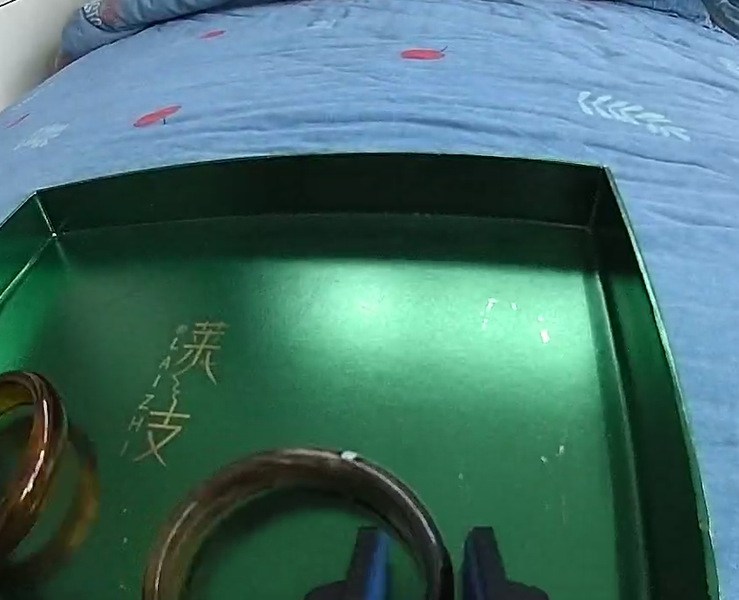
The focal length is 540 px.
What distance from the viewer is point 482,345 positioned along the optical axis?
17.6 centimetres

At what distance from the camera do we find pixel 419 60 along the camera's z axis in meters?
0.481

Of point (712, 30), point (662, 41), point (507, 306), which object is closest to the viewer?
point (507, 306)

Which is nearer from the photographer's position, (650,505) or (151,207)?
(650,505)

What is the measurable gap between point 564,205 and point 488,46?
1.265 feet

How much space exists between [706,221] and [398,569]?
23.3 centimetres

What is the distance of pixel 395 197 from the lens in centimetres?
23.3

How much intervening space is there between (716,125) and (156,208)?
41.2cm

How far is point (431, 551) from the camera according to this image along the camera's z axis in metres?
0.111

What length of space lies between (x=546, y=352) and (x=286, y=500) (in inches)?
3.82

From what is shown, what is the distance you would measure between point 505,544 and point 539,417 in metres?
0.044

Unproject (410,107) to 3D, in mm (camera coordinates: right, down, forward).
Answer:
(26, -140, 367)

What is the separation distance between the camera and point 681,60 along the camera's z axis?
0.533 metres

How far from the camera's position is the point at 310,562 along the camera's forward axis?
0.404 feet

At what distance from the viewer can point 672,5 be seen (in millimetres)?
801

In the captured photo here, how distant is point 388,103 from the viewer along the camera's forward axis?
1.239 feet

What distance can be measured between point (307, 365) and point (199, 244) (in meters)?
0.101

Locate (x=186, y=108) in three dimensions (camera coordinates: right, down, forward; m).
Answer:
(-0.163, -0.175, 0.437)

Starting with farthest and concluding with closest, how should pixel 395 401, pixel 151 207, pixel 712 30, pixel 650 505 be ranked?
pixel 712 30 → pixel 151 207 → pixel 395 401 → pixel 650 505

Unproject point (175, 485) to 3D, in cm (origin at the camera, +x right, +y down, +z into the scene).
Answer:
(-5.9, 5.3, 14.5)

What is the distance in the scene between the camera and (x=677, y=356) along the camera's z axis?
16.7cm

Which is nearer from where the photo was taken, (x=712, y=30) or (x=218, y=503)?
(x=218, y=503)

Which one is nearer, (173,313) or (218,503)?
(218,503)
